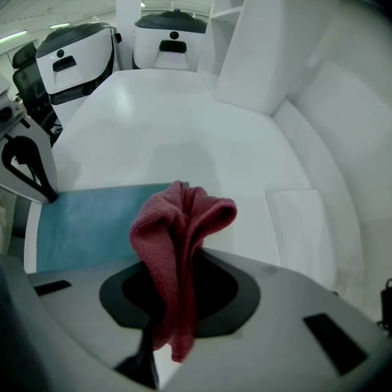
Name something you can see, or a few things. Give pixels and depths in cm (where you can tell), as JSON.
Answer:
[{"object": "notebook", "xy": [89, 225], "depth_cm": 11.0}, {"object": "white sheet", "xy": [307, 222]}, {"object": "cloth", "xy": [181, 222], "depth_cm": 9.5}]

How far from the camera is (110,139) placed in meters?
0.165

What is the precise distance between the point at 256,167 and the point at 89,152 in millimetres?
300

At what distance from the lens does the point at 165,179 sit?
162mm

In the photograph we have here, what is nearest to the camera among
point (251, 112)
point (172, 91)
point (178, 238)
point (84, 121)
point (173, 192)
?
point (178, 238)

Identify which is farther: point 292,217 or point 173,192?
point 292,217

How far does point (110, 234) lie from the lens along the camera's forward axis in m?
0.114

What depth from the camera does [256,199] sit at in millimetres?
188

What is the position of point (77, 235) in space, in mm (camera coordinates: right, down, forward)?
(-141, 50, 101)

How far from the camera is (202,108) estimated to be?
0.842 ft

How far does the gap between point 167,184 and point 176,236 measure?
0.264 feet

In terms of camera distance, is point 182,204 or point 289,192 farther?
point 289,192

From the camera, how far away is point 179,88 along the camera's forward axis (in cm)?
28.3

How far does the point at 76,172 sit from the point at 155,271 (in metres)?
0.187

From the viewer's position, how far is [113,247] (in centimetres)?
11.0

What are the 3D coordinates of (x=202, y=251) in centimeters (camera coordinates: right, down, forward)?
(0.6, 4.7, 9.6)

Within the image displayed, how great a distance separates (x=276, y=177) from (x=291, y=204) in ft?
0.197

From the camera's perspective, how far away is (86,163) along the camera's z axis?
5.49 inches
